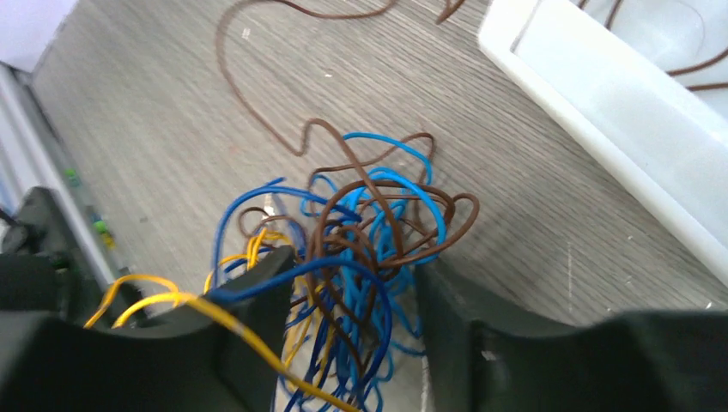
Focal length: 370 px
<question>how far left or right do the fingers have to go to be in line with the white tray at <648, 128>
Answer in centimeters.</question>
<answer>Right: 8.2 cm</answer>
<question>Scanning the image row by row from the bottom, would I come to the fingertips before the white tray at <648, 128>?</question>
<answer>Yes</answer>
